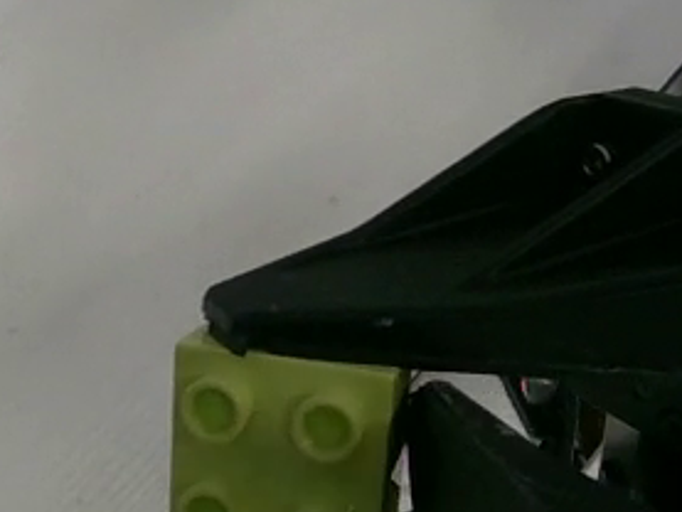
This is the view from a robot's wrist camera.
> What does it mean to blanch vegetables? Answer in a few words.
Boiling them briefly, then cooling them quickly
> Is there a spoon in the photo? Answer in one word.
No
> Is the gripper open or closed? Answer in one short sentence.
The gripper looks partly open, with a gap between its black fingers.
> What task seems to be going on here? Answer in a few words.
Picking up or placing a toy brick
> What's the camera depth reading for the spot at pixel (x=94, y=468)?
0.325 meters.
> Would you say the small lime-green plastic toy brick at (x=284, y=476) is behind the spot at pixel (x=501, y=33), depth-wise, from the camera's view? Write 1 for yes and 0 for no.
0
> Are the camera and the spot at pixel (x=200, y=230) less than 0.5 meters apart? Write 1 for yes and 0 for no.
1
